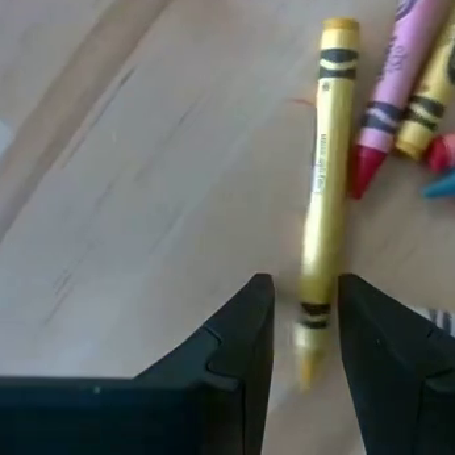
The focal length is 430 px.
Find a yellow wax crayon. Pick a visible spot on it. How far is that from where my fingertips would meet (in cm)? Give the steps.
Where the fingertips would meet: at (310, 296), depth ≈ 11.0 cm
Yellow wax crayon: at (322, 191), depth ≈ 10.2 cm
Ahead = object depth − fingertip depth = 10.2 − 11.0 = -0.8 cm
Right of the fingertips ≈ 0.2 cm
Down from the fingertips ≈ -2.6 cm
Total distance = √(ahead² + right² + down²) = √((-0.8)² + 0.2² + (-2.6)²) = 2.7 cm
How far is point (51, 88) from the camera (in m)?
0.096
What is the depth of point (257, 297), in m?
0.088
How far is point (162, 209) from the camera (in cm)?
10.4
